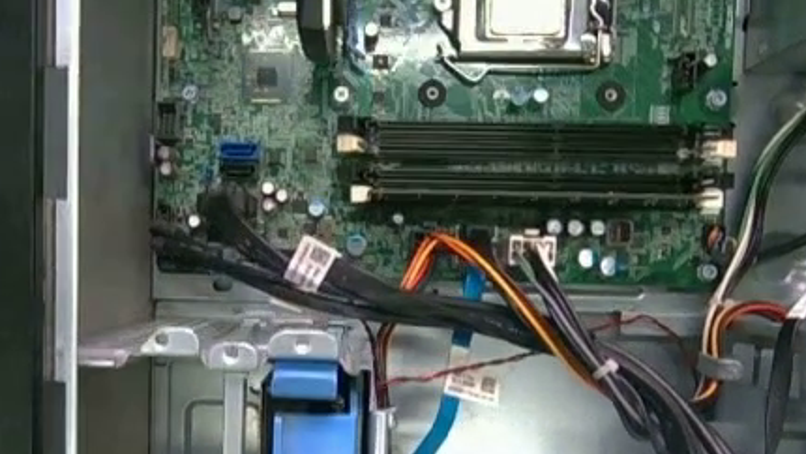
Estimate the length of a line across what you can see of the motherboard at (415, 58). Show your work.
Actual span ≈ 24.5 cm
Opposite edges: (160, 51), (734, 68)
Apparent span = sqrt((734 - 160)^2 + (68 - 51)^2) = 574 px
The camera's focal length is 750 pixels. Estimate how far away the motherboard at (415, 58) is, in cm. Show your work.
Distance from the camera = focal length * actual span / apparent span = 750 * 24.5 / 574 = 32.0 cm
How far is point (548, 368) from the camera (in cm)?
34.1
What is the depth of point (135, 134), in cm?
29.8
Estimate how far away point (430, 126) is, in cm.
31.5
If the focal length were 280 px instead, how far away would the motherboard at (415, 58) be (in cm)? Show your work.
Distance from the camera = focal length * actual span / apparent span = 280 * 24.5 / 574 = 12.0 cm
